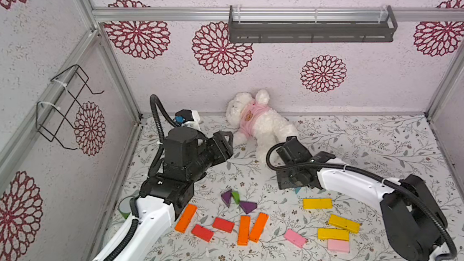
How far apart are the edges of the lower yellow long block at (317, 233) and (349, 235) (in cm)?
9.3
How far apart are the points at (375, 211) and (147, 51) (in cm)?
91.8
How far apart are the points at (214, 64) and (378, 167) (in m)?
0.68
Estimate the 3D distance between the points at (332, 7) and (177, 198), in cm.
73.2
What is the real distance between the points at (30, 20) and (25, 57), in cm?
9.0
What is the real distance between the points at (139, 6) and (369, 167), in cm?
90.4
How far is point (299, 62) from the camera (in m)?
1.11
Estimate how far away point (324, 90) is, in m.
1.21
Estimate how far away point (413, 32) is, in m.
1.02
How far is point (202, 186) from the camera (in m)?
1.03
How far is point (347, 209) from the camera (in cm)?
97.8
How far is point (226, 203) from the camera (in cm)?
98.2
